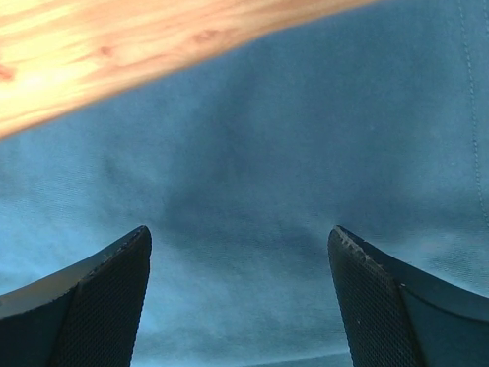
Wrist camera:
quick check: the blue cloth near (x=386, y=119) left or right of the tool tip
right
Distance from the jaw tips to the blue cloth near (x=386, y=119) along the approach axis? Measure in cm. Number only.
2.9
